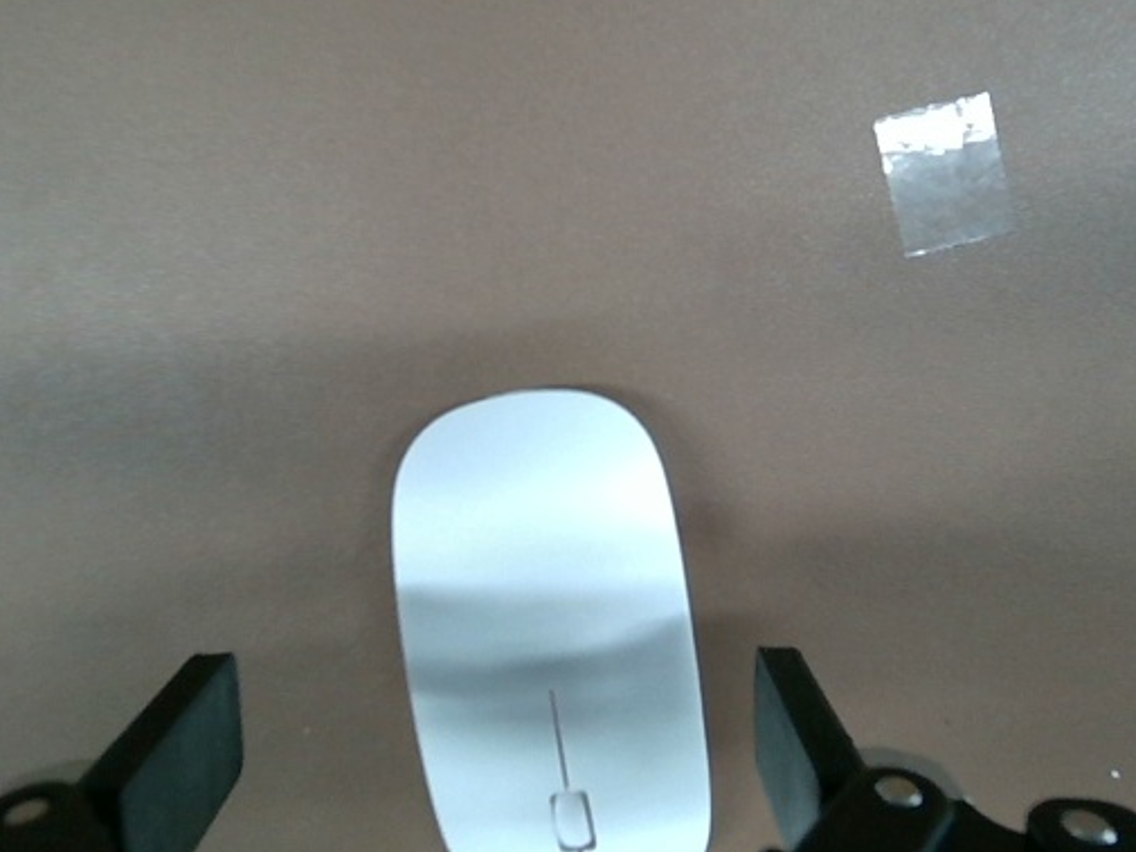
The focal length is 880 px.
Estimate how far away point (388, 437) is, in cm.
18.6
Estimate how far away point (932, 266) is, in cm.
17.8
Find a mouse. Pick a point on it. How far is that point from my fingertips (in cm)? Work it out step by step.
Where the fingertips would meet: pixel (501, 667), depth ≈ 16.4 cm
Mouse: pixel (541, 585), depth ≈ 17.6 cm
Forward = object depth - fingertip depth = 17.6 - 16.4 = 1.2 cm
Right of the fingertips ≈ 0.7 cm
Down from the fingertips ≈ -1.2 cm
Straight-line distance = sqrt(forward^2 + right^2 + down^2) = sqrt(1.2^2 + 0.7^2 + (-1.2)^2) = 1.8 cm
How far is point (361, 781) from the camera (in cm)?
19.3
